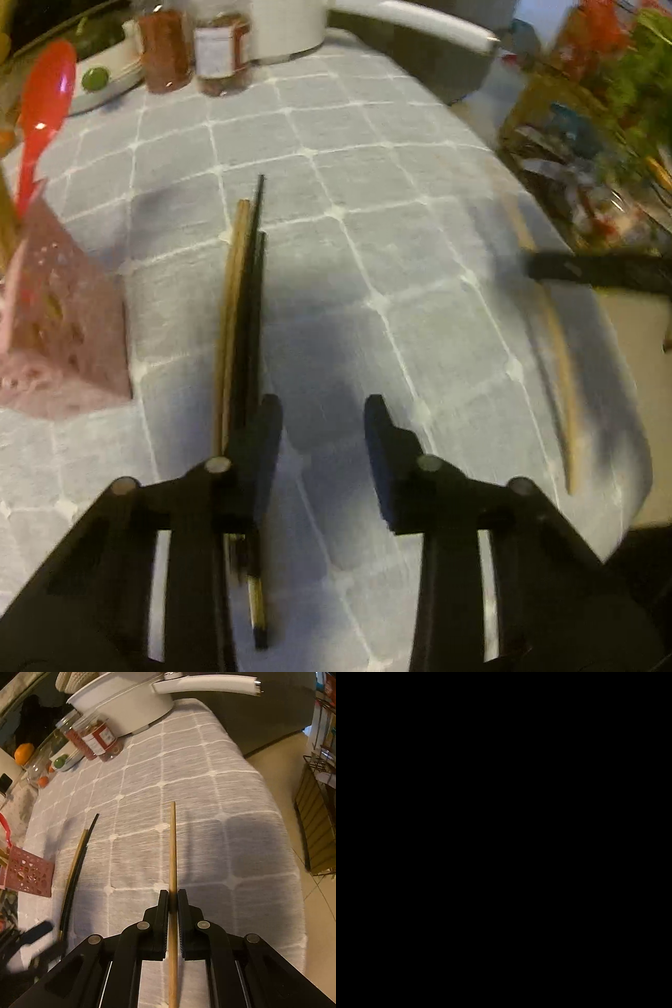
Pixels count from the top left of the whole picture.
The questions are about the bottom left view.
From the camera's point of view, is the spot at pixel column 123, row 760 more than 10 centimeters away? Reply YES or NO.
YES
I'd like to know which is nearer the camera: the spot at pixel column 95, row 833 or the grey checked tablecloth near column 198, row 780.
the grey checked tablecloth near column 198, row 780
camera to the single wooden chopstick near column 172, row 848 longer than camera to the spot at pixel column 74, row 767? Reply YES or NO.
NO
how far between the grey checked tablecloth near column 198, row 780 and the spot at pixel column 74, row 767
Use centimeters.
37.7 centimeters
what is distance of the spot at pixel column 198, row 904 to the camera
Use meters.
0.139 meters
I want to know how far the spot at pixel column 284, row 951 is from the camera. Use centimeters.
8.8 centimeters
